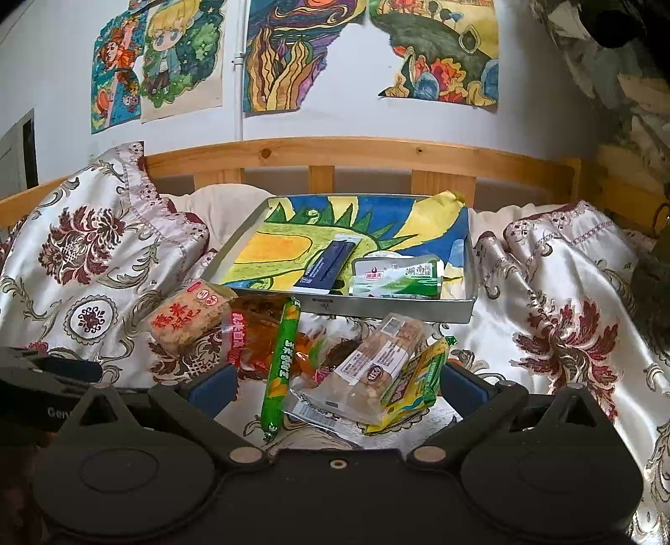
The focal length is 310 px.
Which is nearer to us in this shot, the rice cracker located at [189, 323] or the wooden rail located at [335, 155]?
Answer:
the rice cracker
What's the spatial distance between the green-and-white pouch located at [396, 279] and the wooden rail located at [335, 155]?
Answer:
approx. 30.8 centimetres
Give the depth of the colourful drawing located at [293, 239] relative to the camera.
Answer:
approx. 49.8 centimetres
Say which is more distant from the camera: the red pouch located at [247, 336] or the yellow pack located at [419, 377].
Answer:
the red pouch
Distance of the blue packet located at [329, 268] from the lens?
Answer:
approx. 38.3 centimetres
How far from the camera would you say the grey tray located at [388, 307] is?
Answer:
approx. 32.7 centimetres
